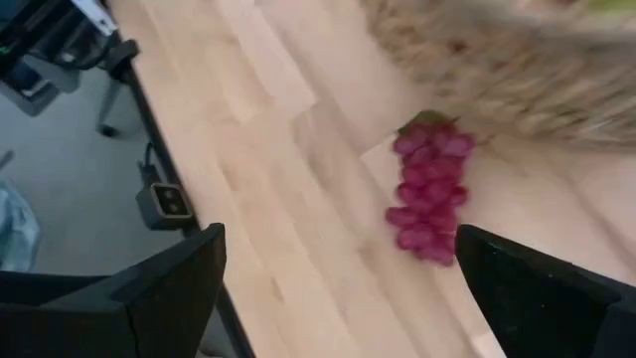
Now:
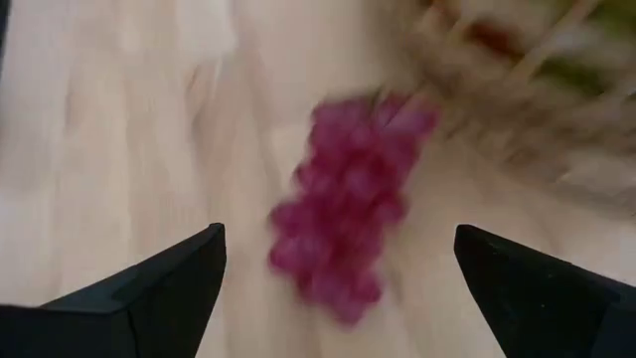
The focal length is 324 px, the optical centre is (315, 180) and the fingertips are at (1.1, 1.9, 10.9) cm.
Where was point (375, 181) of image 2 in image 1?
[445, 186]
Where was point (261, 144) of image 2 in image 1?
[359, 165]
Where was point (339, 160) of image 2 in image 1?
[420, 179]
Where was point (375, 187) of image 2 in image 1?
[446, 192]
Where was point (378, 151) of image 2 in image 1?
[443, 172]
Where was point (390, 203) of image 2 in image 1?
[458, 195]
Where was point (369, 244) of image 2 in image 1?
[451, 220]
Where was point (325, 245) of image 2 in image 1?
[427, 231]
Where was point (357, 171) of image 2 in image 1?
[433, 187]
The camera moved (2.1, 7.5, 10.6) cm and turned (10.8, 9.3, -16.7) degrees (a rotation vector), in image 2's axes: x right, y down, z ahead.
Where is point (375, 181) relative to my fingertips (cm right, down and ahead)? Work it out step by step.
In image 1: (445, 186)
Lens distortion: small
Corrected for the turn = (445, 186) rotated by (-10.8, -9.3, 16.7) degrees = (375, 275)
Disparity in y = 275 - 181 = 94 px
Pixels from centre = 275 - 180 = 95 px
Depth = (focal length · move down - pixels from centre · move ahead) / disparity = (324 · 7.5 - 95 · 10.6) / 94 = (2430 - 1007) / 94 = 1423 / 94 = 15.1 cm
Right of the camera = (x - centre x) · depth / focal length = (375 - 315) · 15.1 / 324 = 2.8 cm
Down from the camera = (y - centre y) · depth / focal length = (181 - 180) · 15.1 / 324 = 0.0 cm
Offset = (right, down, depth) - fingertips = (2.8, 0.0, 15.1) - (1.1, 1.9, 10.9) = (1.7, -1.9, 4.2) cm
Between the fingers? no
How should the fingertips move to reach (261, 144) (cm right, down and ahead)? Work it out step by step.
In image 1: (359, 165)
Lens distortion: small
Corrected for the turn = (359, 165) rotated by (-10.8, -9.3, 16.7) degrees = (300, 231)
Disparity in y = 231 - 144 = 87 px
Pixels from centre = 231 - 180 = 51 px
Depth = (focal length · move down - pixels from centre · move ahead) / disparity = (324 · 7.5 - 51 · 10.6) / 87 = (2430 - 540.6) / 87 = 1889.4 / 87 = 21.7 cm
Right of the camera = (x - centre x) · depth / focal length = (261 - 315) · 21.7 / 324 = -3.6 cm
Down from the camera = (y - centre y) · depth / focal length = (144 - 180) · 21.7 / 324 = -2.4 cm
Offset = (right, down, depth) - fingertips = (-3.6, -2.4, 21.7) - (1.1, 1.9, 10.9) = (-4.7, -4.3, 10.8) cm
Between the fingers? no
